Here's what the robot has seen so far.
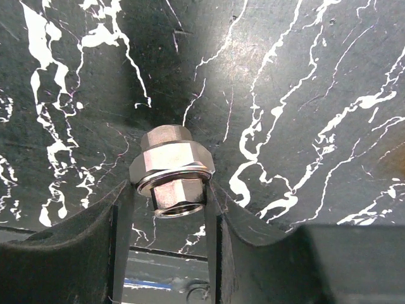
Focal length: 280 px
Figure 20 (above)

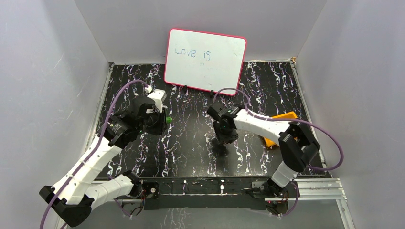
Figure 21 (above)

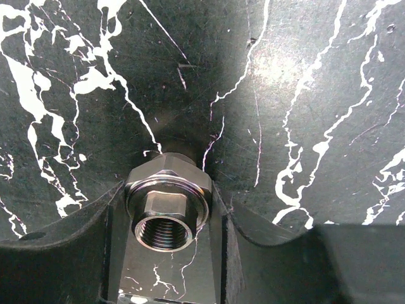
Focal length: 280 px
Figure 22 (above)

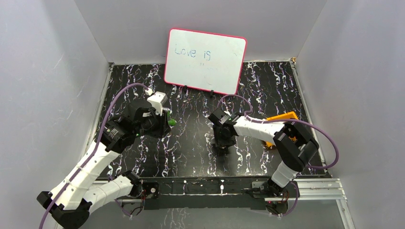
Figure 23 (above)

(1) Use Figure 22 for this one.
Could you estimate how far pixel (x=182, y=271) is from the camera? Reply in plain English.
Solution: Measured from the camera, pixel (x=182, y=271) is 20.7 cm away.
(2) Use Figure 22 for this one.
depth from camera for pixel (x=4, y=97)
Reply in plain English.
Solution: The z-distance from the camera to pixel (x=4, y=97) is 12.2 cm.
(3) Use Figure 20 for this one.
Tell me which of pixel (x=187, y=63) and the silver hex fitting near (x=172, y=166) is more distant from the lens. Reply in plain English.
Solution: Comparing pixel (x=187, y=63) with the silver hex fitting near (x=172, y=166), the object at greater depth is pixel (x=187, y=63).
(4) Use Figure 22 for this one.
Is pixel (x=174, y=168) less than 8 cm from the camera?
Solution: No.
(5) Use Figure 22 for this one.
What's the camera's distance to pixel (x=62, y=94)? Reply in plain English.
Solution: The camera's distance to pixel (x=62, y=94) comes out to 12.1 cm.
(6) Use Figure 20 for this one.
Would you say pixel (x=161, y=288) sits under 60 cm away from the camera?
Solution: Yes.
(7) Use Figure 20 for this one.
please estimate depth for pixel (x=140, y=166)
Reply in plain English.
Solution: The camera is separated from pixel (x=140, y=166) by 12.7 cm.
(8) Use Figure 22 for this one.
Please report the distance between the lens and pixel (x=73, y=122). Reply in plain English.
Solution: The depth of pixel (x=73, y=122) is 13.1 cm.
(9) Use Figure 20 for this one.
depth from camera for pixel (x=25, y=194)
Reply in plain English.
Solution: Pixel (x=25, y=194) is at a depth of 20.9 cm.
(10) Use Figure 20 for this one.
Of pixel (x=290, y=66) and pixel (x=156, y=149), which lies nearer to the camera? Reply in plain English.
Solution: When pixel (x=290, y=66) and pixel (x=156, y=149) are compared by distance to the camera, the closer is pixel (x=156, y=149).
